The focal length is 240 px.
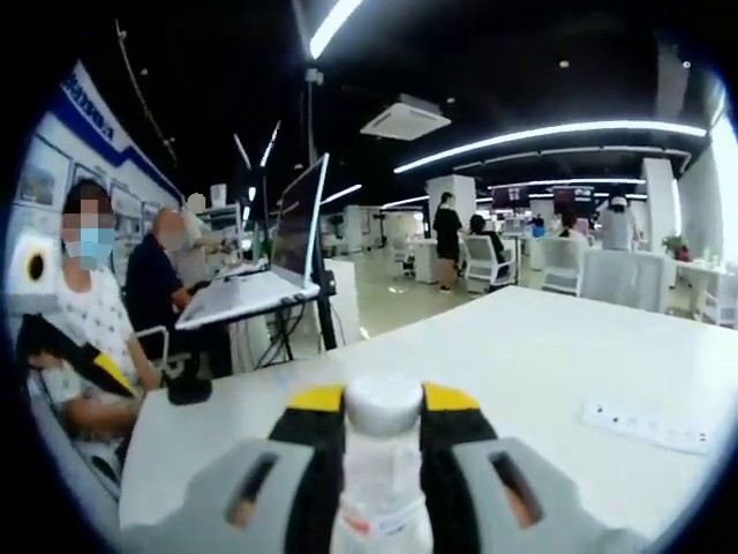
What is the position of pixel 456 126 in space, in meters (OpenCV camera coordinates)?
(1.201, -2.425, 3.110)

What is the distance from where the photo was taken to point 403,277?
16.444 ft

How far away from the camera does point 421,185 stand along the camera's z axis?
5.79 meters

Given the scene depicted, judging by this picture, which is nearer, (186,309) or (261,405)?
(261,405)

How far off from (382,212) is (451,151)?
2295 millimetres

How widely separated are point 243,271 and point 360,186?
4564mm

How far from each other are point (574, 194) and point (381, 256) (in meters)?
4.29

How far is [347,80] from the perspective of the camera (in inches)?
75.93

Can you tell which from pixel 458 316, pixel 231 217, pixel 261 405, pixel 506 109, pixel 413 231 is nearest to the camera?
pixel 261 405

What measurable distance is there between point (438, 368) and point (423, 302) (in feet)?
9.60

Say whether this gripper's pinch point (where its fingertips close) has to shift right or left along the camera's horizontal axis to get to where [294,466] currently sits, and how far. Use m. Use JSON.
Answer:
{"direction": "left", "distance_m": 0.034}

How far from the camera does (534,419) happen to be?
0.753 ft

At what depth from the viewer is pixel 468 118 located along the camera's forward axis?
2780 millimetres

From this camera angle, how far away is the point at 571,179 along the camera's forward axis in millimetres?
3902

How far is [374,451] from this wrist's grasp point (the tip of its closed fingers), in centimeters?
17.5

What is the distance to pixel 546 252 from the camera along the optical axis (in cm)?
198.5

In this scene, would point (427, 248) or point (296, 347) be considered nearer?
point (296, 347)

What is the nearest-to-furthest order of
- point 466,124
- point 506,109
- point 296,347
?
point 296,347 → point 506,109 → point 466,124

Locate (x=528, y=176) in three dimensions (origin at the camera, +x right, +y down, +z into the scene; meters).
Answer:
(3.525, -2.469, 4.540)

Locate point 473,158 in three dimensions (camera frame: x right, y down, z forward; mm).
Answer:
(2143, -2786, 4738)

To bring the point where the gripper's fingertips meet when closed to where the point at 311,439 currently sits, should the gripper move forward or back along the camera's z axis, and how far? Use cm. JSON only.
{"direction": "back", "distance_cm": 6.6}

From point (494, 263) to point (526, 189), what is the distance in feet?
4.22

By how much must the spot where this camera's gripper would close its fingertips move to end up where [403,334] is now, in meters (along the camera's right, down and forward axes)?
(0.043, 0.071, 0.430)

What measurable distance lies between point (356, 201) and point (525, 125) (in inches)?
159.19

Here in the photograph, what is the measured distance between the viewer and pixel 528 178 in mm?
4555

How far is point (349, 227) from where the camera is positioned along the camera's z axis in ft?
18.00
